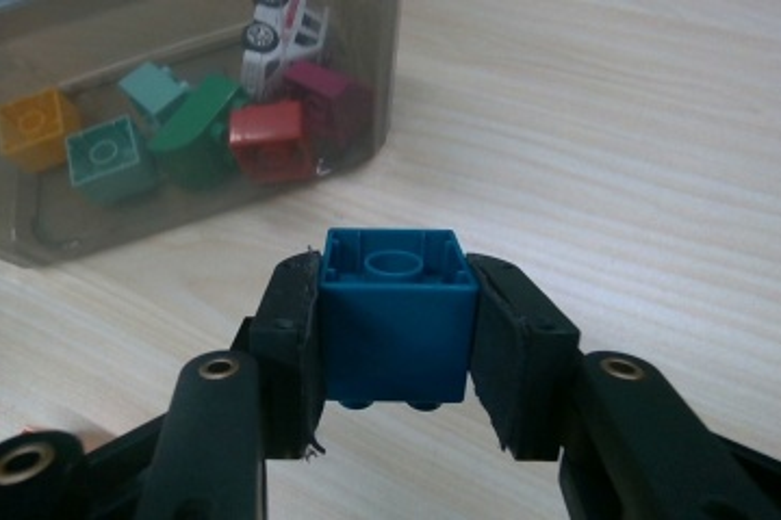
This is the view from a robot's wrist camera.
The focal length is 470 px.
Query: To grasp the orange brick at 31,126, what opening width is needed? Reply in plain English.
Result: I'd say 2.6 cm.
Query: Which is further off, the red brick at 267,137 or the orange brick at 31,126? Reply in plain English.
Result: the red brick
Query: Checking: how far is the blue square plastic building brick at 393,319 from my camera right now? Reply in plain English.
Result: The blue square plastic building brick at 393,319 sits about 8.6 cm away.
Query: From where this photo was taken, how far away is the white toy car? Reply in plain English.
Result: 14.7 cm, roughly.
